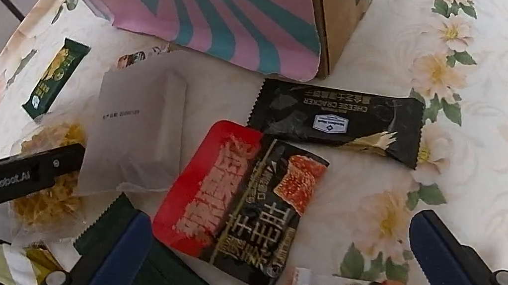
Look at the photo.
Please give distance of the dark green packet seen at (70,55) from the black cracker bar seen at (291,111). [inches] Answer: 10.1
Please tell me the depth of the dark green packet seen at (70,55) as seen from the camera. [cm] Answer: 26.4
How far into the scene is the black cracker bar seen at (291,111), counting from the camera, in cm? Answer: 17.6
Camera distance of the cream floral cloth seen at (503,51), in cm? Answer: 17.0
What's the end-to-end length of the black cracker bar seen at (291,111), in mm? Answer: 99
